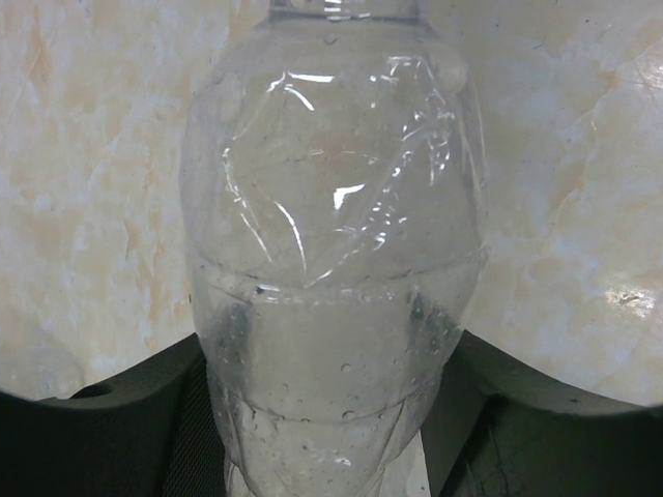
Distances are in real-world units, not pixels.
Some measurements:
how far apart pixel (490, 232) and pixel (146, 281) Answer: Close to 21.6 centimeters.
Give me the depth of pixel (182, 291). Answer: Close to 27.7 centimeters.
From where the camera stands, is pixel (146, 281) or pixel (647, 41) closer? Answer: Closer: pixel (647, 41)
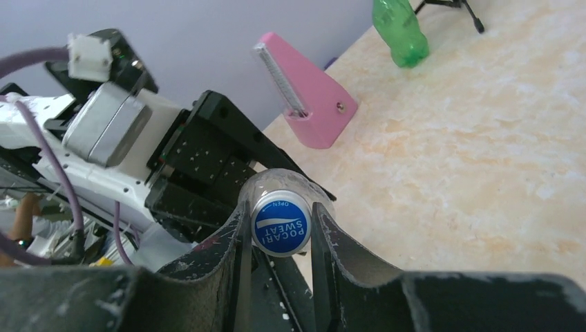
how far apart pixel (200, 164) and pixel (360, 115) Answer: Close to 37.0 centimeters.
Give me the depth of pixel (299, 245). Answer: Close to 13.7 centimeters.
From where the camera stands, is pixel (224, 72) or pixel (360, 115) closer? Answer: Closer: pixel (360, 115)
